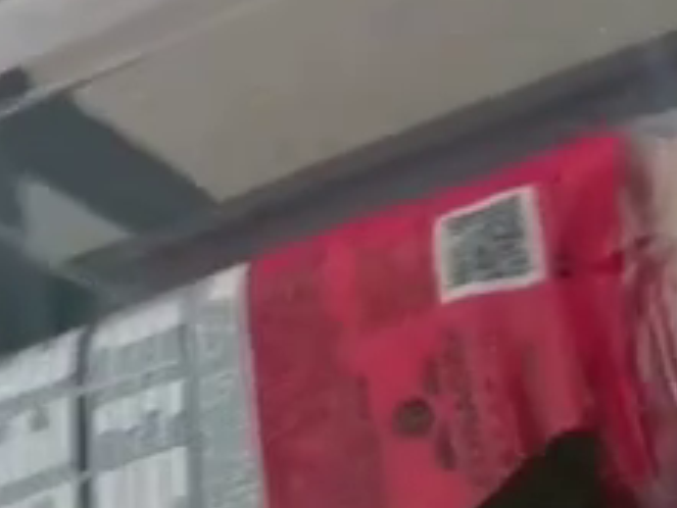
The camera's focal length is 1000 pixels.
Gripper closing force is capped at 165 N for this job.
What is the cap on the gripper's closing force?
The closing force is capped at 165 N.

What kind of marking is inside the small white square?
A black-and-white QR-style code

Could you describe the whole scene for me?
A shiny package, part red and part white with grey printing, fills the lower part of the view. Behind it are plain beige and dark grey surfaces with slanted edges. The image is blurry, and a dark shape pokes in at the bottom right.

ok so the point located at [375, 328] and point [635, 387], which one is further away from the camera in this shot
point located at [375, 328]

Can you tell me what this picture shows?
A blurry close-up of a red and white printed package lying at an angle near a grey and beige surface.

